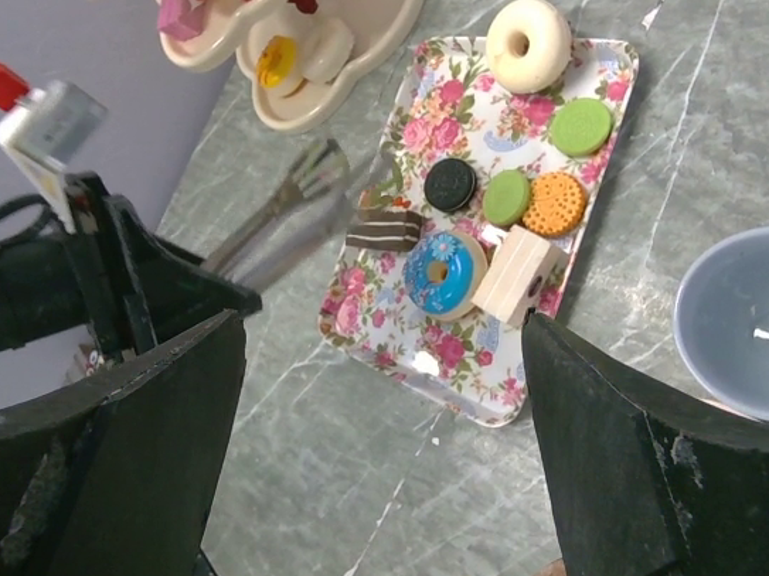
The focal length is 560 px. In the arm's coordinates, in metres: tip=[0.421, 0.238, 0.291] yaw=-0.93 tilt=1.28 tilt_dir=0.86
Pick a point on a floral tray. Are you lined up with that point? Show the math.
Floral tray: pixel (453, 112)
Spot straight below the gripper: (644, 395)
Error right in the picture ≈ -0.124 m
Error up in the picture ≈ 0.250 m
Picture right, in the arm's axes = (cos(yaw), sin(yaw)) = (cos(-0.93), sin(-0.93)) = (0.598, -0.802)
Picture up, in the arm's axes = (-sin(yaw), cos(yaw)) = (0.802, 0.598)
Move = error right * picture right + error up * picture up = -0.124 * (0.598, -0.802) + 0.250 * (0.802, 0.598) = (0.126, 0.249) m
Target = tip + move = (0.421, 0.238) + (0.126, 0.249) = (0.547, 0.487) m
Distance to move = sqrt(0.126^2 + 0.249^2) = 0.279 m
Lined up (within 0.02 m)? 0.279 >= 0.02, so no
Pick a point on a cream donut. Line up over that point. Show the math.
Cream donut: pixel (528, 37)
Spot straight below the gripper: (644, 395)
Error right in the picture ≈ -0.034 m
Error up in the picture ≈ 0.260 m
Picture right, in the arm's axes = (cos(yaw), sin(yaw)) = (cos(-0.93), sin(-0.93)) = (0.598, -0.802)
Picture up, in the arm's axes = (-sin(yaw), cos(yaw)) = (0.802, 0.598)
Move = error right * picture right + error up * picture up = -0.034 * (0.598, -0.802) + 0.260 * (0.802, 0.598) = (0.188, 0.183) m
Target = tip + move = (0.421, 0.238) + (0.188, 0.183) = (0.609, 0.421) m
Distance to move = sqrt(0.188^2 + 0.183^2) = 0.262 m
Lined up already (within 0.02 m)? 0.262 >= 0.02, so no
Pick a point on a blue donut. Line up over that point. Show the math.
Blue donut: pixel (438, 296)
Spot straight below the gripper: (644, 395)
Error right in the picture ≈ -0.128 m
Error up in the picture ≈ 0.076 m
Picture right, in the arm's axes = (cos(yaw), sin(yaw)) = (cos(-0.93), sin(-0.93)) = (0.598, -0.802)
Picture up, in the arm's axes = (-sin(yaw), cos(yaw)) = (0.802, 0.598)
Move = error right * picture right + error up * picture up = -0.128 * (0.598, -0.802) + 0.076 * (0.802, 0.598) = (-0.016, 0.148) m
Target = tip + move = (0.421, 0.238) + (-0.016, 0.148) = (0.405, 0.386) m
Distance to move = sqrt((-0.016)^2 + 0.148^2) = 0.149 m
Lined up already (within 0.02 m)? 0.149 >= 0.02, so no
